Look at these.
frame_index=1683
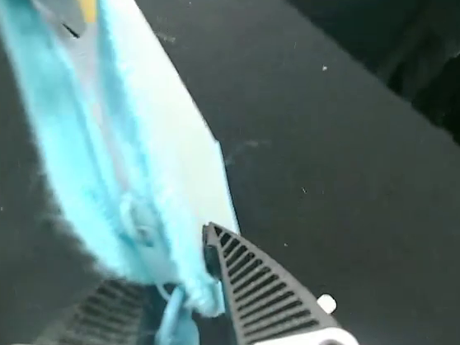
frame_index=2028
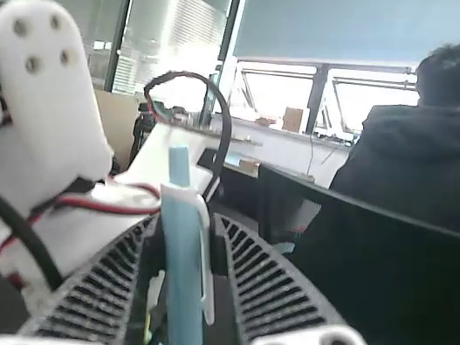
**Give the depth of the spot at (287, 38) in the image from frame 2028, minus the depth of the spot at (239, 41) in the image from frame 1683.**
240.6 centimeters

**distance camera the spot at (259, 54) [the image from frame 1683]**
41.9 centimeters

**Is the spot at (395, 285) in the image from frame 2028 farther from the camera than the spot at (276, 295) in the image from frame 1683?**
yes

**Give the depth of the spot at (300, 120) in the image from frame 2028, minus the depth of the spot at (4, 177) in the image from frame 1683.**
248.4 centimeters

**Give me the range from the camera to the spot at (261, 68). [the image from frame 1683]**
40.8 centimeters

